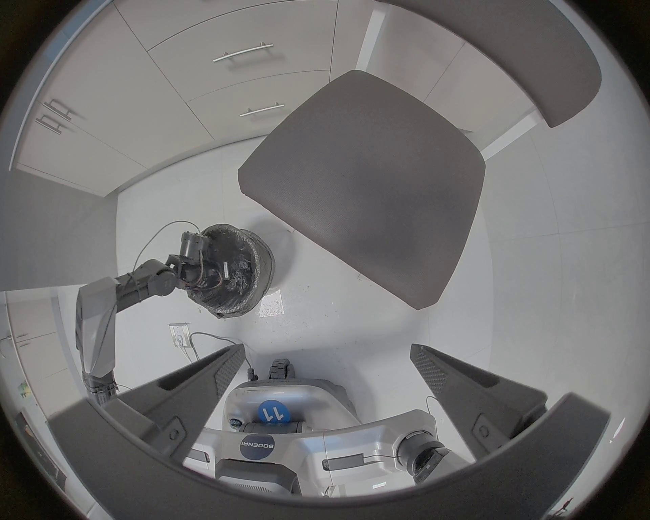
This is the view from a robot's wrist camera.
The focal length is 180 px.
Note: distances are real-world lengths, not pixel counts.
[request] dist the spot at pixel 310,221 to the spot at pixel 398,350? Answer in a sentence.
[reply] Measured in 3D, the distance from the spot at pixel 310,221 to the spot at pixel 398,350 is 28.4 in.
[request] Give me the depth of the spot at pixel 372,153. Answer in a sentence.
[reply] From where the picture was taken, the spot at pixel 372,153 is about 9.4 in away.
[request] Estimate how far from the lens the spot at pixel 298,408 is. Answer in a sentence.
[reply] In camera coordinates, the spot at pixel 298,408 has a depth of 17.0 in.
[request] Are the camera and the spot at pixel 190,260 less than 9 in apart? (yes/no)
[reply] No.
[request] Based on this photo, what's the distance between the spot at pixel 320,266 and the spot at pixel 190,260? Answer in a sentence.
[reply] The distance from the spot at pixel 320,266 to the spot at pixel 190,260 is 17.4 in.
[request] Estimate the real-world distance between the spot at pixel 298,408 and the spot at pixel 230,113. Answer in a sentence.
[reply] Measured in 3D, the distance from the spot at pixel 298,408 to the spot at pixel 230,113 is 38.9 in.
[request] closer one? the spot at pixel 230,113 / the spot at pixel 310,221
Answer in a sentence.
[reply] The spot at pixel 230,113 and the spot at pixel 310,221 differ in depth, and the closer of them is the spot at pixel 310,221.
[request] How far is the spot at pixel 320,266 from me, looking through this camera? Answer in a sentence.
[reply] The spot at pixel 320,266 is at a depth of 26.8 in.
